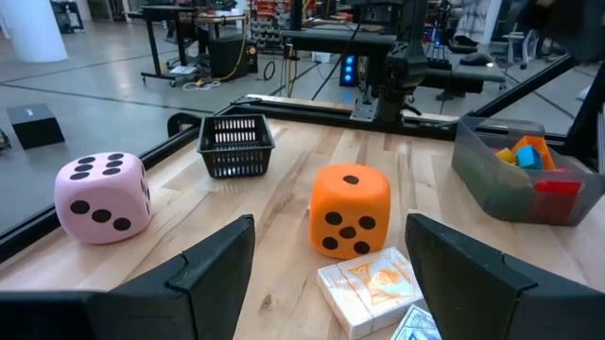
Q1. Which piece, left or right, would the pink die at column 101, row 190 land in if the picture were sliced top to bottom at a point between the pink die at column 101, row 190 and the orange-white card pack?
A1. left

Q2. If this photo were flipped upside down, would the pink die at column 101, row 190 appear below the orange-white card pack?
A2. yes

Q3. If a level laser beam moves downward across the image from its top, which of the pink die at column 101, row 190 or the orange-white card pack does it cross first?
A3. the pink die

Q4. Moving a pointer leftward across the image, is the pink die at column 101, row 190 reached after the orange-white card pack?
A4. yes

